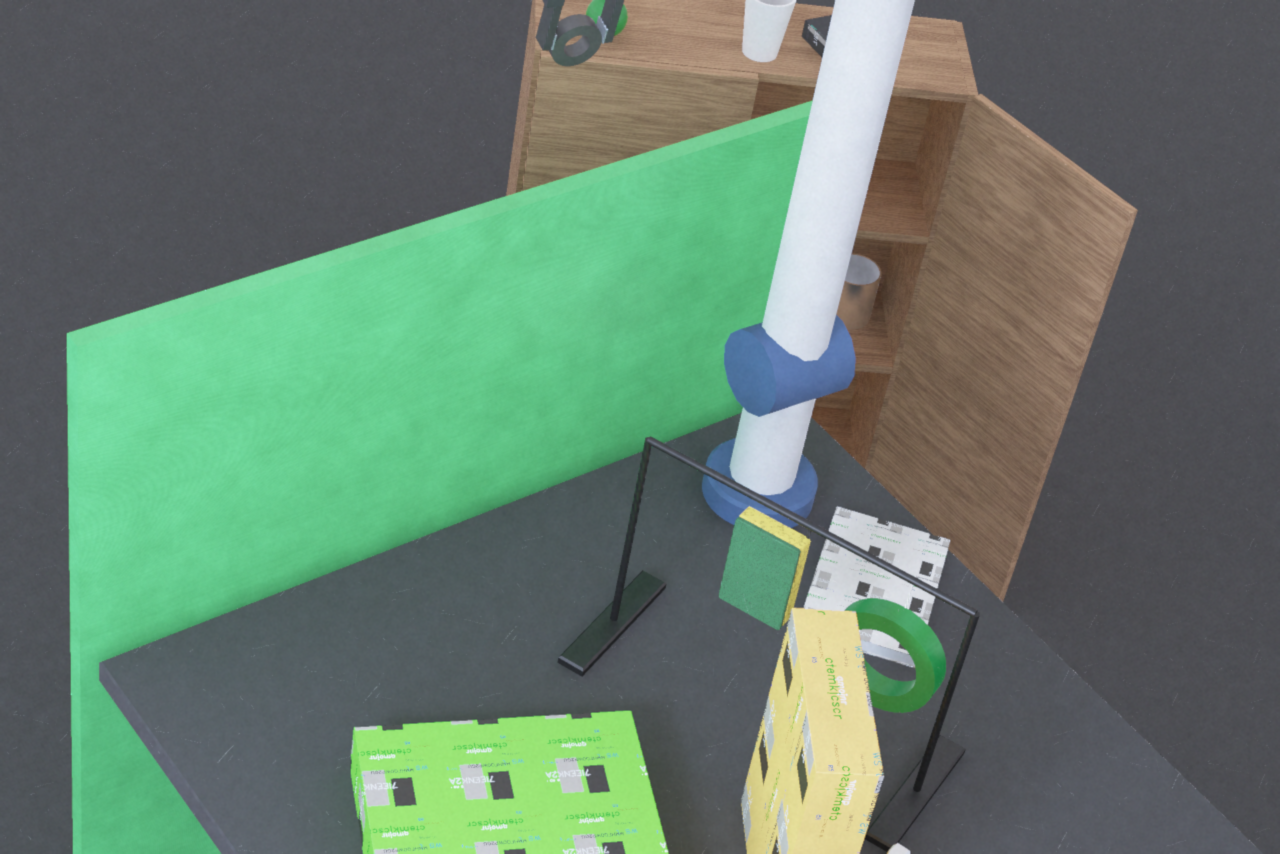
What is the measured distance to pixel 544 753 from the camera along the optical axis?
2.34 metres

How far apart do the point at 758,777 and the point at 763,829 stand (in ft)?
0.19

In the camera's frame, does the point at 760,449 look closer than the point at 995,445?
Yes

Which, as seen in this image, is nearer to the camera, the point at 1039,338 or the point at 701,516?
the point at 701,516

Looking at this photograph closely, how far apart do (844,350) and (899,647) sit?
0.31m

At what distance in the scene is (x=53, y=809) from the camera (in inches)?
126.45

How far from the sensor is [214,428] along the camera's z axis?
2343 millimetres

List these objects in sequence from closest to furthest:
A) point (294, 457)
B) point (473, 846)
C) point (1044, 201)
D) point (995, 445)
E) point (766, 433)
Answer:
point (473, 846)
point (294, 457)
point (766, 433)
point (1044, 201)
point (995, 445)

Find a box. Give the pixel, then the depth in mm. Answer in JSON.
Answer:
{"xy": [814, 744], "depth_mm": 2110}

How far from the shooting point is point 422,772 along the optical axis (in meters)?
2.30

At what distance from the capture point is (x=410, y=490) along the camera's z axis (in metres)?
2.59

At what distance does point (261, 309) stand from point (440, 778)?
461 mm

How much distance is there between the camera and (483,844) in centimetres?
224.9

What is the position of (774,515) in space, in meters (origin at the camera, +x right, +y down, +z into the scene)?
(0.144, 0.095, 2.670)

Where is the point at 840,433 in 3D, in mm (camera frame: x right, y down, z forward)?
(319, 10, 3963)

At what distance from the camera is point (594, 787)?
7.601ft

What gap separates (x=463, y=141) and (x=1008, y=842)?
2.31 meters

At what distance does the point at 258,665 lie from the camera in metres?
2.45
